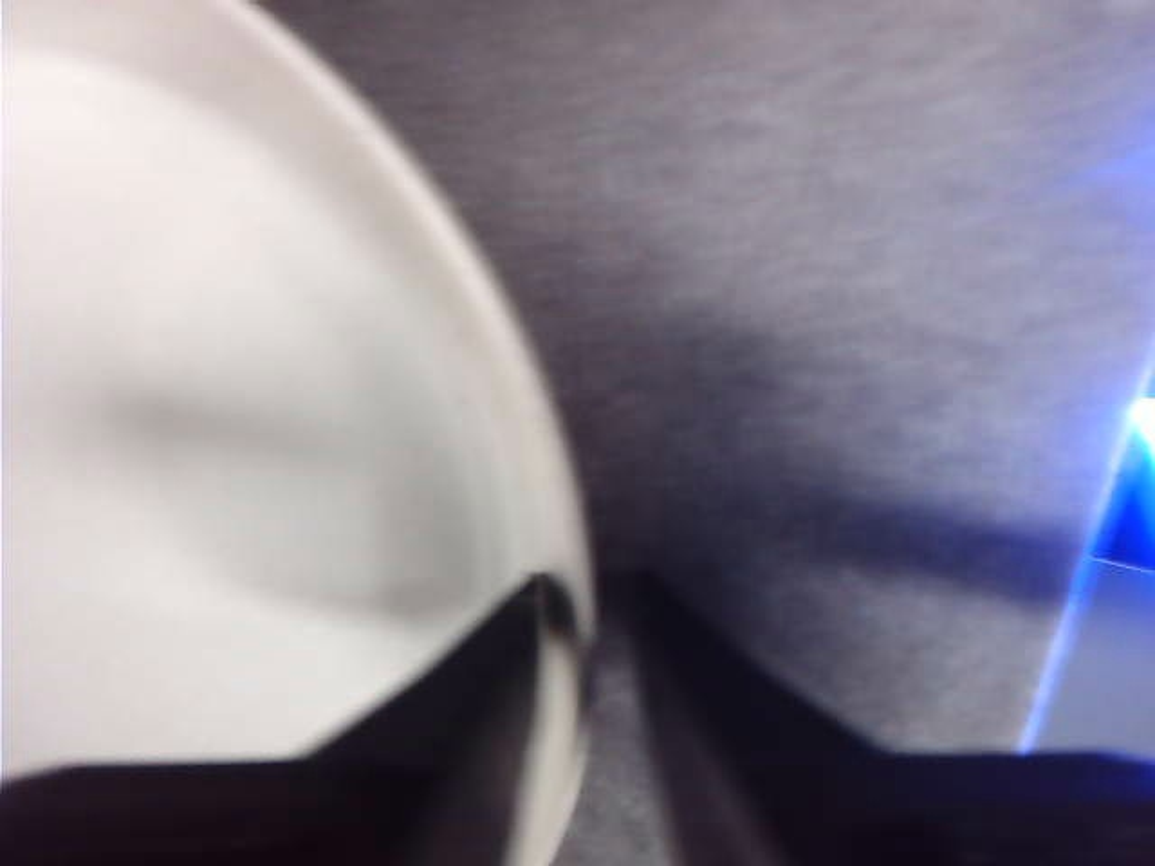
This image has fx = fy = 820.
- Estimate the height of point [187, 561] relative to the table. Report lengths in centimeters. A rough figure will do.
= 2
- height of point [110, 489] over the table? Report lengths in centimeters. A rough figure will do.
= 2
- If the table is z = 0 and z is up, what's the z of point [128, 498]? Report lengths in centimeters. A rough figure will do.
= 2
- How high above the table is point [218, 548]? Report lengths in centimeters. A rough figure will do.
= 2
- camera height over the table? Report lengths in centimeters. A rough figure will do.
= 12
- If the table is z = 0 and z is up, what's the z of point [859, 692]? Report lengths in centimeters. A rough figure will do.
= 0
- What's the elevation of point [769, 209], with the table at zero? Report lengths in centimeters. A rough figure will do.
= 0
